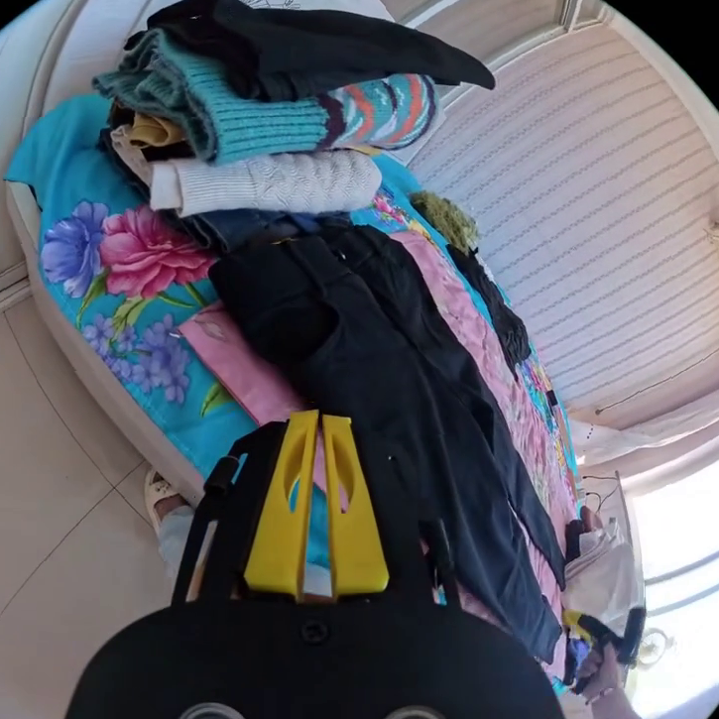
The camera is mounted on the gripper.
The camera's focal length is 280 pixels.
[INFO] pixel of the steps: No steps in view
[INFO] nearer of the point at (528, 573) and the point at (491, 218): The point at (528, 573)
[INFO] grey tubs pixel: No grey tubs visible
[INFO] distance from camera to the point at (297, 275): 0.32 m
[INFO] the black long pants at (383, 364) distance to camera: 0.37 m
